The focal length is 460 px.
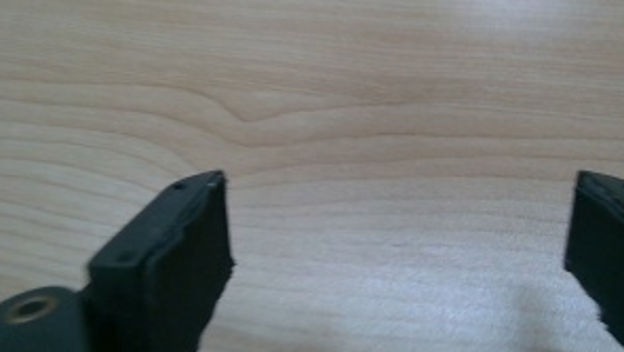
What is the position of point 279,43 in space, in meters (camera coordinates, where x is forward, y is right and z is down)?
(0.193, -0.013, -0.055)

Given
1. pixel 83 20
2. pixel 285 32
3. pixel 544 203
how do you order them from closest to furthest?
pixel 544 203 < pixel 285 32 < pixel 83 20

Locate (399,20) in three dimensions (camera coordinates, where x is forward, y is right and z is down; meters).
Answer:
(0.185, 0.036, -0.064)

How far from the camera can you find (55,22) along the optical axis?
23.5 cm

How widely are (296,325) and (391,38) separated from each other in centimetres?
11.4

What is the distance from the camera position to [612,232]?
0.07 metres

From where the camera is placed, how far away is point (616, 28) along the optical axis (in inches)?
6.29

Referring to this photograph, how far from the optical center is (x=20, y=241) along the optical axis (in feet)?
0.57

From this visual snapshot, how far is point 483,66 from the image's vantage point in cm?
16.4

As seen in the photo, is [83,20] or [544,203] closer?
[544,203]

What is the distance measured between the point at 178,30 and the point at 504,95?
0.472ft

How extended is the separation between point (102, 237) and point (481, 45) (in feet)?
0.51

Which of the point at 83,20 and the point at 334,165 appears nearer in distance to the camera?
the point at 334,165

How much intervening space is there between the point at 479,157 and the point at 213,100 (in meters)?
0.10

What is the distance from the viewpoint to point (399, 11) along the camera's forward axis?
0.19 meters

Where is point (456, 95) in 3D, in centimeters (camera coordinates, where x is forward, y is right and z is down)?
(16.1, 5.2, -2.9)

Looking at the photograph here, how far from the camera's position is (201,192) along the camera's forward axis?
0.288 ft

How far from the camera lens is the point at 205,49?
0.20 meters

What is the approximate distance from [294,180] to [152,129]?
6.4cm

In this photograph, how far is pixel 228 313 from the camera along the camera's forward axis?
0.14 meters

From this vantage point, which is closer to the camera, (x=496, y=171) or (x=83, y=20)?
(x=496, y=171)

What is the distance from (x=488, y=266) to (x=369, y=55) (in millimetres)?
93

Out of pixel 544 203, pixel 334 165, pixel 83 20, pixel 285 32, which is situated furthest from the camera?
pixel 83 20
